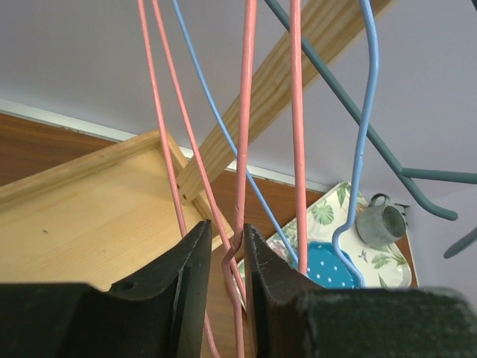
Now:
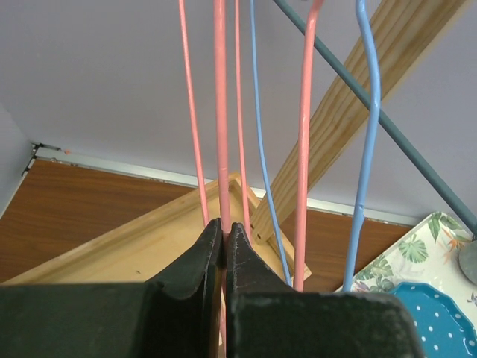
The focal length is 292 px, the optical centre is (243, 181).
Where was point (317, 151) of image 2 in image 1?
[254, 111]
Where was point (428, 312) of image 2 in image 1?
[329, 266]
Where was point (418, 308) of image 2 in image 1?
[322, 263]
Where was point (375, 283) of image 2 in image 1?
[289, 243]
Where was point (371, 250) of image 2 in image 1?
[287, 213]
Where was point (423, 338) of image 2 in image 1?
hidden
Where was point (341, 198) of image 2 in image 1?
[266, 164]
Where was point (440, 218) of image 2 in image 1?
[346, 187]
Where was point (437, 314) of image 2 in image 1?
[335, 268]
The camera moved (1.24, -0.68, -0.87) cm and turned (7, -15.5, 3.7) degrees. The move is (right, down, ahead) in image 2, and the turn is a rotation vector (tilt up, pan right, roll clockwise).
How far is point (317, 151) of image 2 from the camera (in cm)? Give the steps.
Match in image 1: (254, 111)
Lens distortion: small
With the camera's turn undone = (254, 111) rotated by (-7, 15.5, -3.7) degrees = (331, 143)
Disparity in x = 331 - 317 = 14 px
Pixels from centre = 331 - 243 = 88 px
Depth = (focal length * move right - pixels from centre * move ahead) / disparity = (292 * 1.24 - 88 * (-0.87)) / 14 = (362.08 - (-76.56)) / 14 = 438.64 / 14 = 31.3 cm
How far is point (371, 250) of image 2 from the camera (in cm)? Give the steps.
Match in image 1: (287, 213)
Lens distortion: small
With the camera's turn undone = (287, 213) rotated by (-7, 15.5, -3.7) degrees = (379, 248)
Disparity in x = 379 - 371 = 8 px, too small to triangulate
Estimated depth: about 59.9 cm
